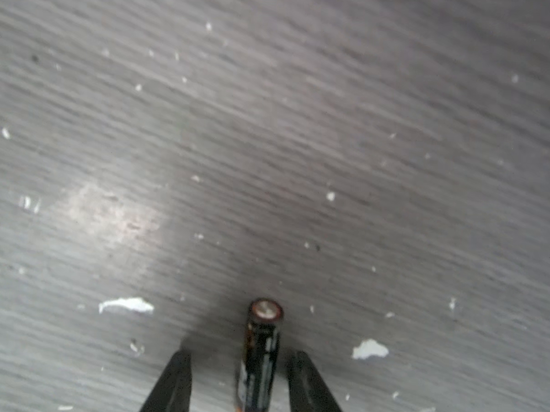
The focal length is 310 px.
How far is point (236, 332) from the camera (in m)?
0.09
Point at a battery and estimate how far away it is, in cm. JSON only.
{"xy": [264, 312], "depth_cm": 8.7}
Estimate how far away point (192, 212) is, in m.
0.08
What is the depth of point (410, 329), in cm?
9.4
